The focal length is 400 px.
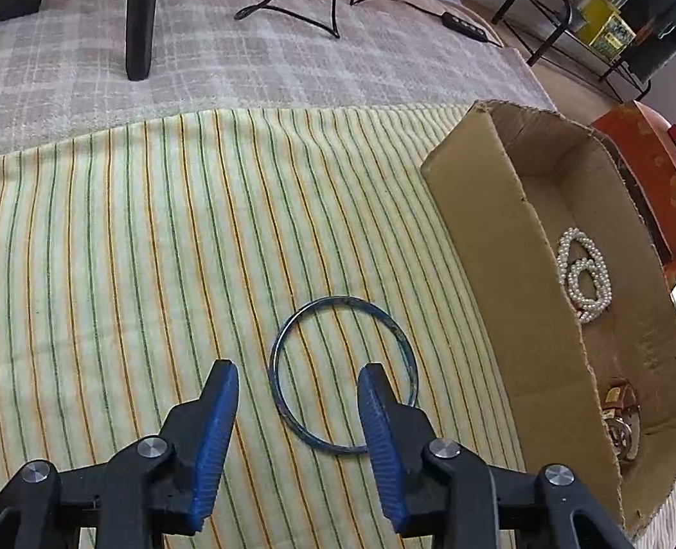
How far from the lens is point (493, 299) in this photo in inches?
7.96

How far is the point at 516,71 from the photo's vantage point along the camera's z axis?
41.5cm

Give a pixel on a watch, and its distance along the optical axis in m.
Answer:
(621, 418), 0.195 m

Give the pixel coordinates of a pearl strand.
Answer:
[581, 278]

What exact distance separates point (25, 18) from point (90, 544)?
0.328 meters

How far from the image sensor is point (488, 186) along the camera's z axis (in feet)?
0.619

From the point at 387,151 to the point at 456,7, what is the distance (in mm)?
424

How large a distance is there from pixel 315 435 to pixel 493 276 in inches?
4.76

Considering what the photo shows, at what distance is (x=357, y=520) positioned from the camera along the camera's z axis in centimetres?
14.3

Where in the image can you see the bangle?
(343, 375)

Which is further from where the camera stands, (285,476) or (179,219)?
(179,219)

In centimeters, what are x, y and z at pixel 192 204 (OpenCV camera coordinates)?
(-6.5, -3.2, 16.9)

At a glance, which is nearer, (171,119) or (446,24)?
(171,119)

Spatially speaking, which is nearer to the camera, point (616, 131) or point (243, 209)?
point (243, 209)

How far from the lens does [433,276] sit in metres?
0.209

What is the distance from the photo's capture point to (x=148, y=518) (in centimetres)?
5.3

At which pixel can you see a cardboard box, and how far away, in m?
[486,201], 0.193 m

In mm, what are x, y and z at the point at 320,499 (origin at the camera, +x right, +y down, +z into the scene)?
(-5, 90, 141)

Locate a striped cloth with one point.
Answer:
(35, 285)

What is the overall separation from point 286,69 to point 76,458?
9.91 inches

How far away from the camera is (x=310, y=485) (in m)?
0.141

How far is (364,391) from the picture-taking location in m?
0.111
